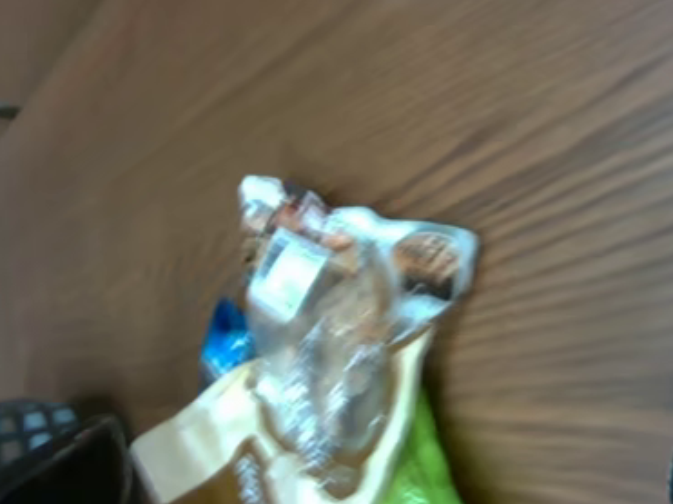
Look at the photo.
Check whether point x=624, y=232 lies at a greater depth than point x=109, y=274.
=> No
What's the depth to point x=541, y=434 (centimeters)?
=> 24 cm
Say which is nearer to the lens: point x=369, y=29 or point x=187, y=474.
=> Point x=369, y=29
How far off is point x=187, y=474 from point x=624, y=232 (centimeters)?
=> 27 cm
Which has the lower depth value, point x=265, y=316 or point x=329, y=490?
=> Point x=329, y=490
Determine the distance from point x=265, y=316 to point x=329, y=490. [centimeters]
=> 9 cm
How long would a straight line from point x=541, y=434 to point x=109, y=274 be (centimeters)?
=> 46 cm
